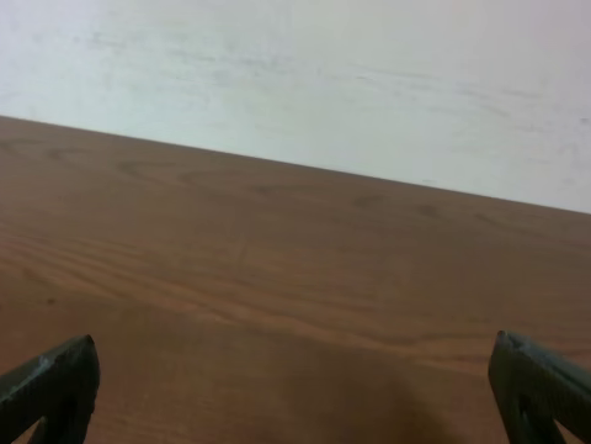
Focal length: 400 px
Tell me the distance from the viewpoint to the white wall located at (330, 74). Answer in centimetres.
54.0 centimetres.

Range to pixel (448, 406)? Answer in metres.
0.281 metres.

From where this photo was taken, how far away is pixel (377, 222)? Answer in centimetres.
48.8 centimetres.

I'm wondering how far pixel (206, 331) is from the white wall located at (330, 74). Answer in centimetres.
38.2 centimetres.

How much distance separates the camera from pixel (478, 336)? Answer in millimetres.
343 millimetres.

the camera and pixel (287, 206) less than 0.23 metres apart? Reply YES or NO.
NO.

